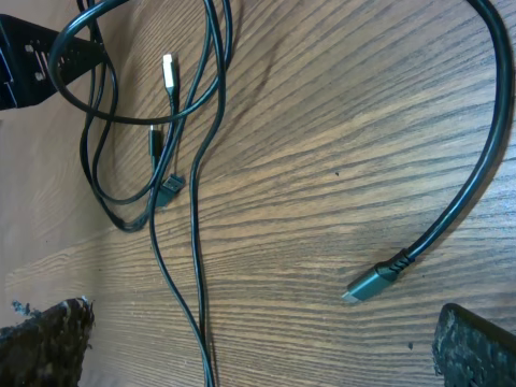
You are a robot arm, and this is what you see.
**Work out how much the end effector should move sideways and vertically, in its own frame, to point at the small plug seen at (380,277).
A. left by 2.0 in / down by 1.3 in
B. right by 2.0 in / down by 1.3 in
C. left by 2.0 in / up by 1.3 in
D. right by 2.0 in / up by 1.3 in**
B

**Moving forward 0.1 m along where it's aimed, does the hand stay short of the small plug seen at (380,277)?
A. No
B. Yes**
A

